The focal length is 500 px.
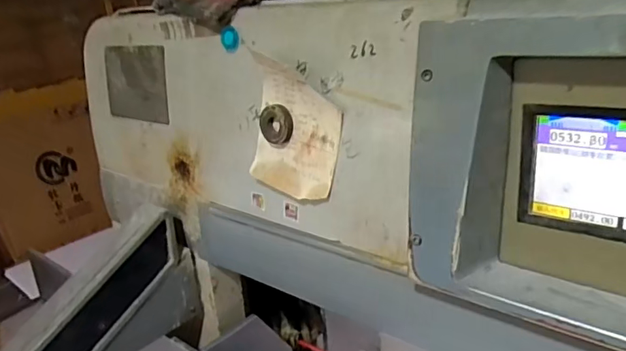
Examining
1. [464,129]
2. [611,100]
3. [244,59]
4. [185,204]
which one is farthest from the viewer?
[185,204]

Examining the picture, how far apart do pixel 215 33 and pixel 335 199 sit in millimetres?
268

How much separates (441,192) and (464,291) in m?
0.097

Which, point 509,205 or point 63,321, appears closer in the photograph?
point 509,205

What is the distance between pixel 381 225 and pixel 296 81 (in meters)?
0.187

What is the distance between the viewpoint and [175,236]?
2.561 ft

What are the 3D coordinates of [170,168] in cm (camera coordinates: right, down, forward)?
(-22.2, -1.1, 77.8)

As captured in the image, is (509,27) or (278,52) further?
(278,52)

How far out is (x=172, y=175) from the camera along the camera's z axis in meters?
0.778

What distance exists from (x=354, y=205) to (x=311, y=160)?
76 millimetres

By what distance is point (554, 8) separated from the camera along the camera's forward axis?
1.254 ft

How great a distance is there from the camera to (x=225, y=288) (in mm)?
846

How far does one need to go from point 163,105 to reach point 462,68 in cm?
49.2

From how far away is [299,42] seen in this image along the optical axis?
576 mm

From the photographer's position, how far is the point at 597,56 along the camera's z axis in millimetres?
366

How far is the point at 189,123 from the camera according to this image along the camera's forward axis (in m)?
0.736

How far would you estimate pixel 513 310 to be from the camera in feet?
1.432

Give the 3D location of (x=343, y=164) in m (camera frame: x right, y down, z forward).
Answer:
(0.034, -0.013, 0.565)

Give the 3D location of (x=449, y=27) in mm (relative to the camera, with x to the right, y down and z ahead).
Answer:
(115, -125, 423)

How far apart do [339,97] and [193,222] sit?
1.155ft

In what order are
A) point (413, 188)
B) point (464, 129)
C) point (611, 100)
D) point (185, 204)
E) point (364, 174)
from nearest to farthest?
point (611, 100)
point (464, 129)
point (413, 188)
point (364, 174)
point (185, 204)

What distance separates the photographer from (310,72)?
562 mm

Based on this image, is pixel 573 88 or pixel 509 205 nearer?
pixel 573 88
